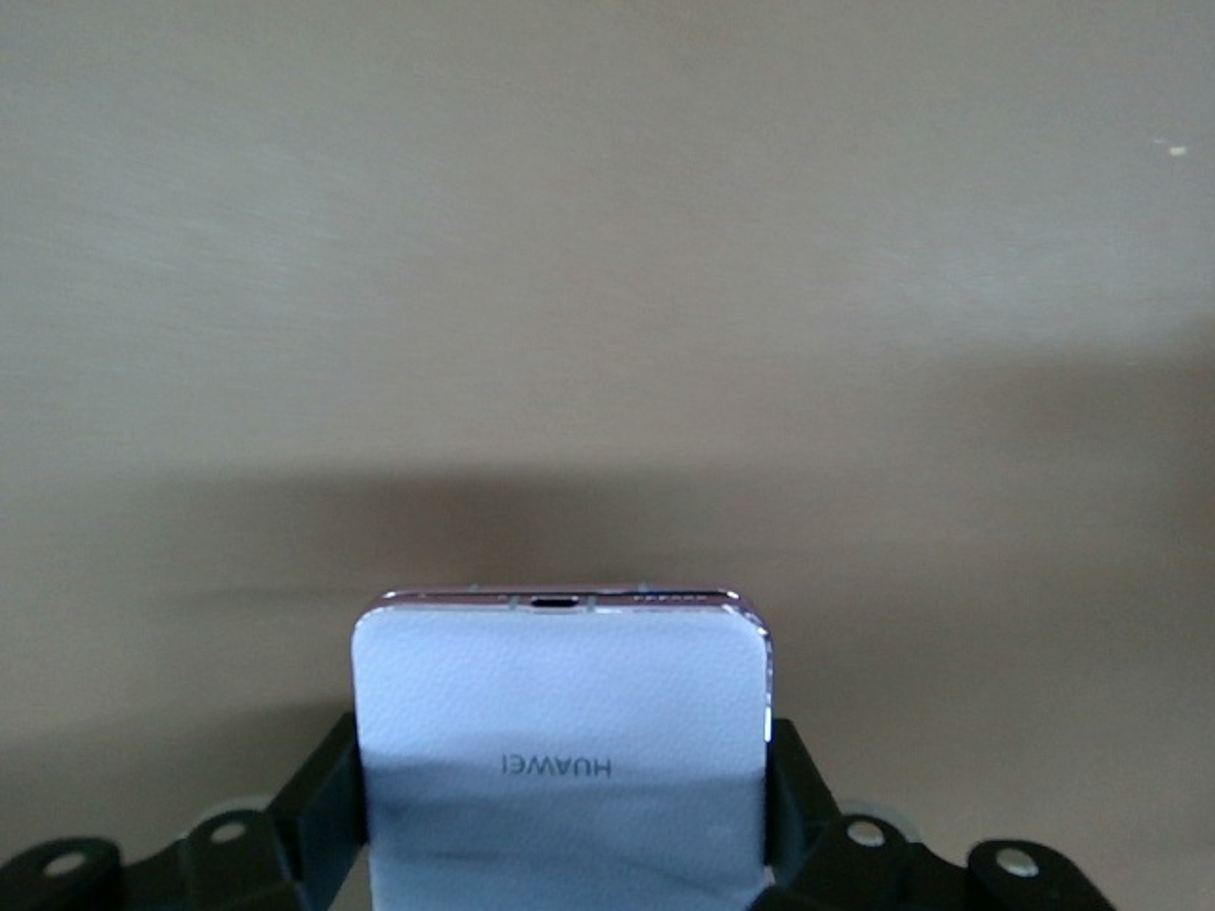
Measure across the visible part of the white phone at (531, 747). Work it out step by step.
Physical size ≈ 7.4 cm
Edges: (361, 747), (766, 747)
Size in the image = 766 − 361 = 405 px
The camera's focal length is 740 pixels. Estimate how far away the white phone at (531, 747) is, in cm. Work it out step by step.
Depth = focal length × physical size / size in the image = 740 × 7.4 / 405 = 13.5 cm
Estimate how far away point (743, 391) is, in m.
0.210
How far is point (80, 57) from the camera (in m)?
0.153
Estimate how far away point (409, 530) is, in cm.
18.4
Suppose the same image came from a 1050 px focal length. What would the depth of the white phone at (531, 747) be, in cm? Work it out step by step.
Depth = focal length × physical size / size in the image = 1050 × 7.4 / 405 = 19.2 cm
